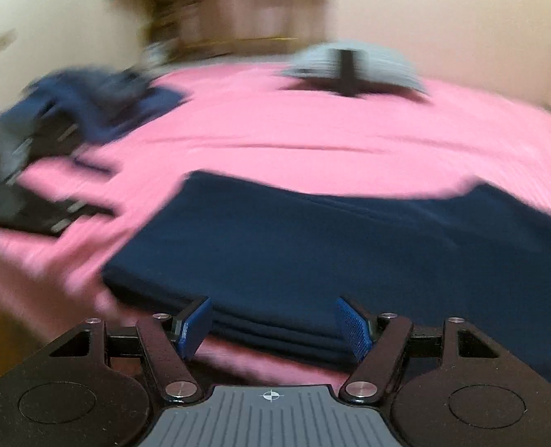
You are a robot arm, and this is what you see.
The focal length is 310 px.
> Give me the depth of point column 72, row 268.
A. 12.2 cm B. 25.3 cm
B
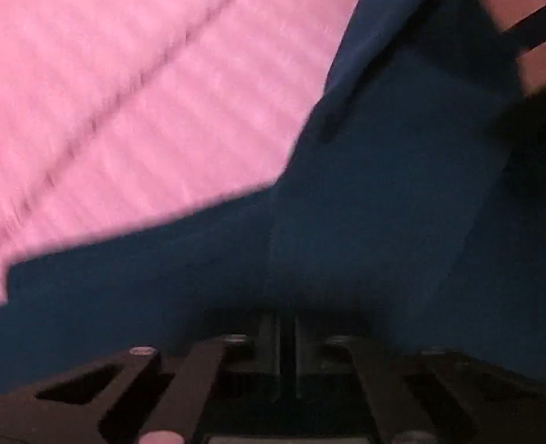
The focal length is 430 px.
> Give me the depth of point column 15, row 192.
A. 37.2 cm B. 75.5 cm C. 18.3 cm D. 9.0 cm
C
